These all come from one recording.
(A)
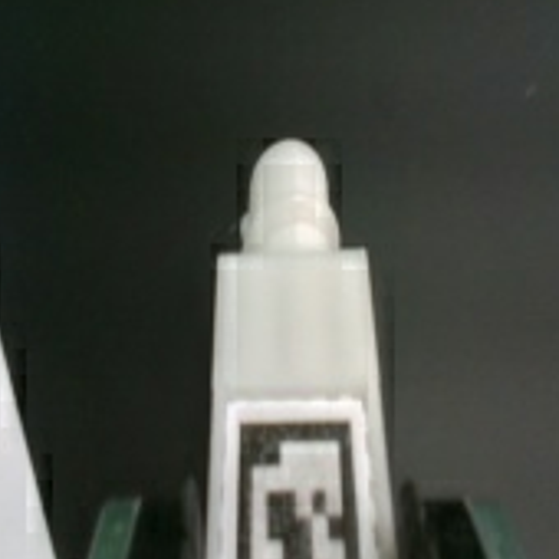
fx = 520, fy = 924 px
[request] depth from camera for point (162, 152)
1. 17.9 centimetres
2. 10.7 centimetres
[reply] 1
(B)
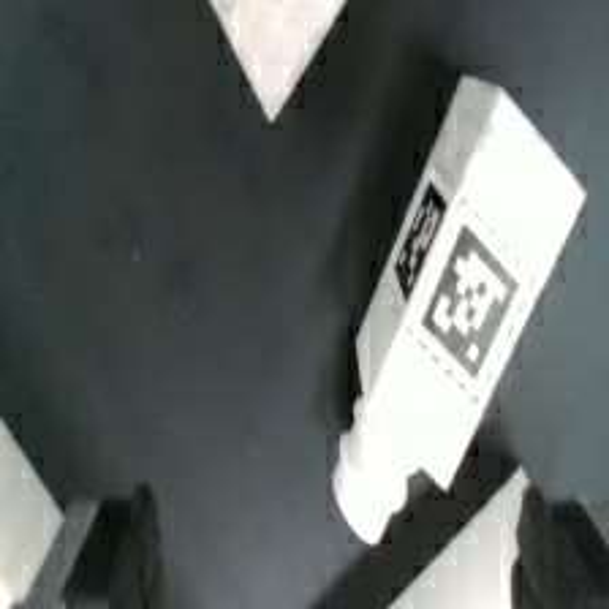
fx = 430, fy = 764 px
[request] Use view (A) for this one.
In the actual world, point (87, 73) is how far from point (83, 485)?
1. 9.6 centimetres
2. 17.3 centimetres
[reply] 1
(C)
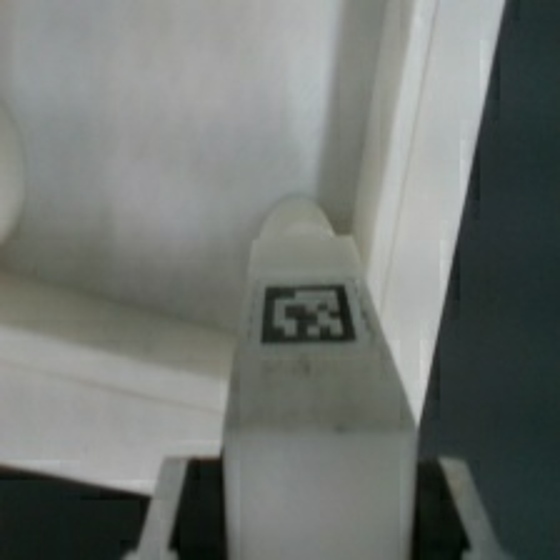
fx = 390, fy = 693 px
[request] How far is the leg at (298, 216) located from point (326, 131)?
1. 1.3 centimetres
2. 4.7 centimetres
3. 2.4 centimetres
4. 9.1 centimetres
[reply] 3
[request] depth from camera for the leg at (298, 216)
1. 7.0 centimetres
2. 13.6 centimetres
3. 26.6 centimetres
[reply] 2
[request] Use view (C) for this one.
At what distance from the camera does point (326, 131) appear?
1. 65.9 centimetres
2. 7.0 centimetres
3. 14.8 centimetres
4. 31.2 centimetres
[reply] 3
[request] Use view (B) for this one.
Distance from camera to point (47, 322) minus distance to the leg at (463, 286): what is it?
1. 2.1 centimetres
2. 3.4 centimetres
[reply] 2
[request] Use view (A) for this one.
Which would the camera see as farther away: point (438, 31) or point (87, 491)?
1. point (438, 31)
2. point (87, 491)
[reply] 1
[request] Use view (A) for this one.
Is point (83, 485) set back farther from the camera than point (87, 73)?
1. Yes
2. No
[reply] 2
